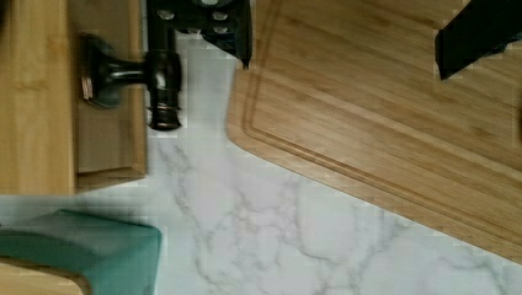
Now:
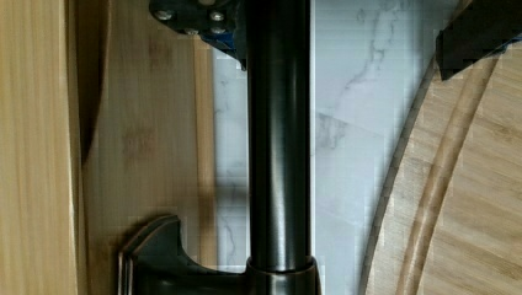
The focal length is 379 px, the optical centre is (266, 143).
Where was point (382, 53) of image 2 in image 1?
out of view
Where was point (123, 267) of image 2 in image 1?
[88, 42]
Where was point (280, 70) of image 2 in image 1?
out of view
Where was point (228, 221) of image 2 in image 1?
hidden
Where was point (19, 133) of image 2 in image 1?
out of view
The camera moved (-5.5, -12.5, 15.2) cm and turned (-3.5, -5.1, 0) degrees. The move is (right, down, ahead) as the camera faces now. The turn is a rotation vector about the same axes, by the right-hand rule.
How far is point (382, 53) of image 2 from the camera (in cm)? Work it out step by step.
Match in image 1: out of view, so can't triangulate
Depth by eye ~ 20.3 cm
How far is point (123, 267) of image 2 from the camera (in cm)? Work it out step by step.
Match in image 1: (88, 42)
Lens distortion: small
Without the rotation = (88, 42) rotated by (3.5, 5.1, 0) degrees = (125, 21)
Shift in y = 21 - 267 = -246 px
Pixels from centre = 21 - 143 = -122 px
Depth = (focal length * move down - pixels from centre * move ahead) / shift = (379 * (-12.5) - (-122) * 15.2) / (-246) = (-4737.5 - (-1854.4)) / (-246) = -2883.1 / (-246) = 11.7 cm
